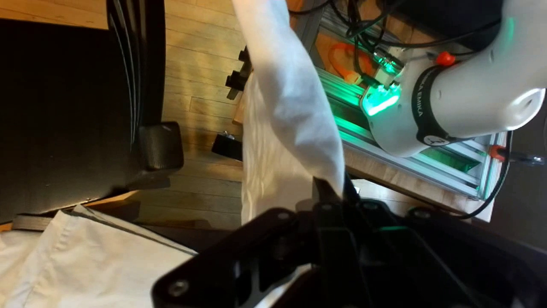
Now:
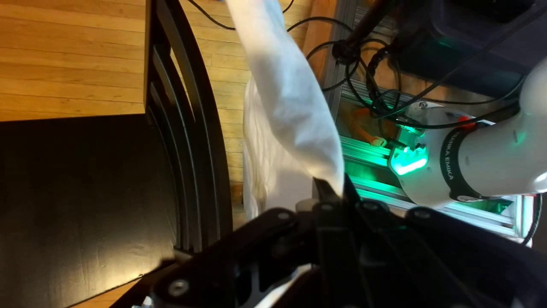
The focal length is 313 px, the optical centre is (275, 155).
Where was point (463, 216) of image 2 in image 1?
[429, 169]
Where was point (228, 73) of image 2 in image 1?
[214, 16]
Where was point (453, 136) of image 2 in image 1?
[429, 72]
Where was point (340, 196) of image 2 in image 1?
on the gripper
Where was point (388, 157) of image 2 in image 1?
[360, 97]
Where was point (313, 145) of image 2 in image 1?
moved
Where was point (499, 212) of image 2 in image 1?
[465, 171]
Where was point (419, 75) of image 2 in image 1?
[407, 17]
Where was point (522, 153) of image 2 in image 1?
[497, 78]
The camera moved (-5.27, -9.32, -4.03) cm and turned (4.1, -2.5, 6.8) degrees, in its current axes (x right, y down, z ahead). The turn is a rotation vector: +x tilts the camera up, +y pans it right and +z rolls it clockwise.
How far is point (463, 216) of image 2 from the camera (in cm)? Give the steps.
In image 1: (429, 169)
Lens distortion: small
Corrected for the turn = (429, 169) rotated by (-4.1, 2.5, -6.8) degrees = (449, 172)
Parallax in y = 172 - 216 = -44 px
Pixels from centre = 172 - 155 = 17 px
Depth = (focal length * move down - pixels from centre * move ahead) / parallax = (313 * (-9.32) - 17 * (-4.03)) / (-44) = (-2917.16 - (-68.51)) / (-44) = -2848.65 / (-44) = 64.7 cm
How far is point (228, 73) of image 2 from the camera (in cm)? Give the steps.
In image 1: (214, 16)
Lens distortion: small
Corrected for the turn = (214, 16) rotated by (-4.1, 2.5, -6.8) degrees = (215, 50)
Parallax in y = 50 - 73 = -23 px
Pixels from centre = 50 - 155 = -105 px
Depth = (focal length * move down - pixels from centre * move ahead) / parallax = (313 * (-9.32) - (-105) * (-4.03)) / (-23) = (-2917.16 - 423.15) / (-23) = -3340.31 / (-23) = 145.2 cm
